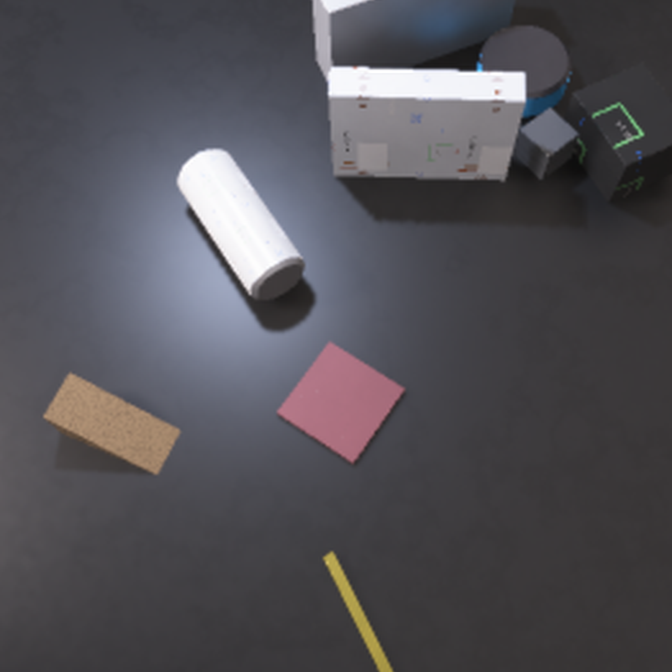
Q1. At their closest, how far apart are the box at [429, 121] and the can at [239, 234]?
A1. 7.5 centimeters

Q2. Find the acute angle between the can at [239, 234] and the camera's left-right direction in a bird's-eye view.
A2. 58°

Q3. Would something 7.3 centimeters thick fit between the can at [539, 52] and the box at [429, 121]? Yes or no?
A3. No

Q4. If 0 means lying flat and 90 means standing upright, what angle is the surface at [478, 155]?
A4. 90°

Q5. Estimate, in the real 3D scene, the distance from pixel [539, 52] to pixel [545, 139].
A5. 9.9 centimeters

